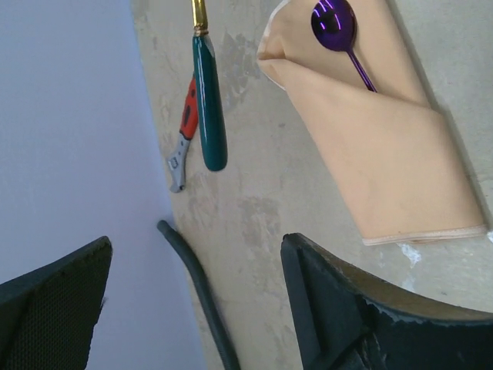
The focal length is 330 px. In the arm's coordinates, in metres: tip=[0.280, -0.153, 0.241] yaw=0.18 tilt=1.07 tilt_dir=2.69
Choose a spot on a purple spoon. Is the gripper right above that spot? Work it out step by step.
Purple spoon: pixel (342, 28)
Going straight down, the gripper lands at: (423, 180)
Gap right in the image ≈ -0.087 m
Gap up in the image ≈ 0.120 m
Image right, in the arm's axes = (cos(yaw), sin(yaw)) = (cos(0.18), sin(0.18)) = (0.984, 0.179)
Image up, in the arm's axes = (-sin(yaw), cos(yaw)) = (-0.179, 0.984)
Move = gap right × image right + gap up × image up = -0.087 × (0.984, 0.179) + 0.120 × (-0.179, 0.984) = (-0.107, 0.103) m
Goal = tip + move = (0.280, -0.153) + (-0.107, 0.103) = (0.173, -0.050) m
Distance to move = √((-0.107)² + 0.103²) = 0.149 m
Lined up (within 0.02 m)? 0.149 ≥ 0.02, so no
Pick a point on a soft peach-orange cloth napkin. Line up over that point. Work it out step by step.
Soft peach-orange cloth napkin: pixel (380, 135)
Going straight down, the gripper lands at: (423, 180)
Gap right in the image ≈ -0.038 m
Gap up in the image ≈ 0.032 m
Image right, in the arm's axes = (cos(yaw), sin(yaw)) = (cos(0.18), sin(0.18)) = (0.984, 0.179)
Image up, in the arm's axes = (-sin(yaw), cos(yaw)) = (-0.179, 0.984)
Move = gap right × image right + gap up × image up = -0.038 × (0.984, 0.179) + 0.032 × (-0.179, 0.984) = (-0.043, 0.025) m
Goal = tip + move = (0.280, -0.153) + (-0.043, 0.025) = (0.237, -0.128) m
Distance to move = √((-0.043)² + 0.025²) = 0.050 m
Lined up to begin with (within 0.02 m)? 0.050 ≥ 0.02, so no
